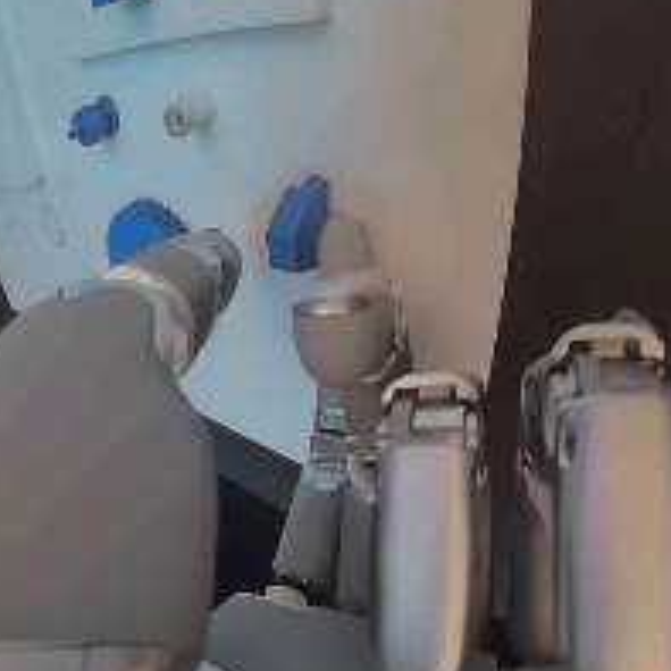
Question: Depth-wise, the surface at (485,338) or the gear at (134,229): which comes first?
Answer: The surface at (485,338)

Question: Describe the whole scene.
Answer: A grey robotic hand with several jointed fingers reaches over a pale surface. Several small blue parts and a whitish cylindrical piece sit on the surface. A dark area lies beyond its right edge.

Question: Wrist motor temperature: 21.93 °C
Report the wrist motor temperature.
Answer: 21.93 °C

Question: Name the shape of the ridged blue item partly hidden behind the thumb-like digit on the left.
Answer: Round, with a ridged edge

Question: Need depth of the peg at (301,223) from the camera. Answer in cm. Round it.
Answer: 14cm

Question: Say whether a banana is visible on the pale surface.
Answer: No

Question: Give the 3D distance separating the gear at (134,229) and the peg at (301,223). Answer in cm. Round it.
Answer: 9cm

